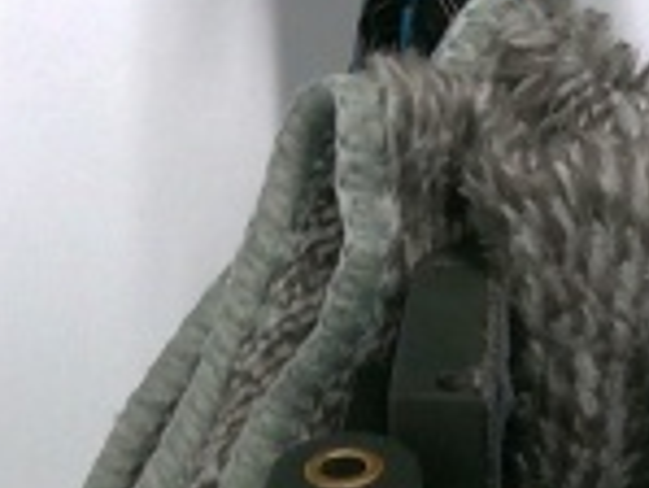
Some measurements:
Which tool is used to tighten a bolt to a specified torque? A torque wrench
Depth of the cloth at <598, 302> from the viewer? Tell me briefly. The cloth at <598, 302> sits 3.5 inches from the camera.
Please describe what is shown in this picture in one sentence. A grey, shaggy cloth with a pale grey-green stitched edge hangs in folds beside dark gripper parts, against a mostly white background.
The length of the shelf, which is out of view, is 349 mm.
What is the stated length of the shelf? 349 mm
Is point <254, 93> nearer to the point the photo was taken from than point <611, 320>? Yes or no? no
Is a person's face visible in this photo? No, no face is visible.
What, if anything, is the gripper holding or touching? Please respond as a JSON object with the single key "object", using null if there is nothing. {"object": "grey shaggy cloth"}
